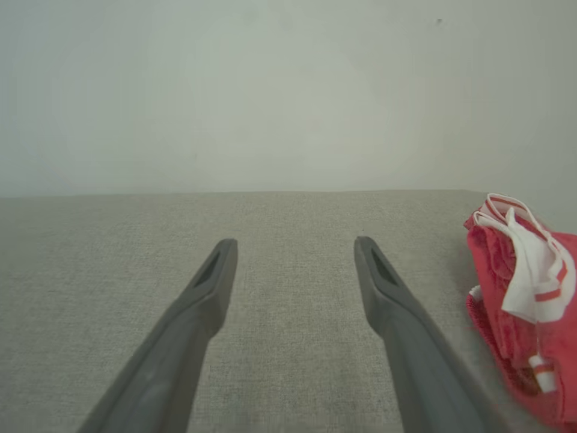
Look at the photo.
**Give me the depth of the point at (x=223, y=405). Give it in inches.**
6.1

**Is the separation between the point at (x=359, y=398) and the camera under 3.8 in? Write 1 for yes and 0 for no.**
0

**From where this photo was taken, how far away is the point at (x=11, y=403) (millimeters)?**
156

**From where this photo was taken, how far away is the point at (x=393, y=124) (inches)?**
19.6

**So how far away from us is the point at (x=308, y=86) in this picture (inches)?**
18.8

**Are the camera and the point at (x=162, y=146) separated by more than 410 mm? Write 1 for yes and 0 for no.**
1

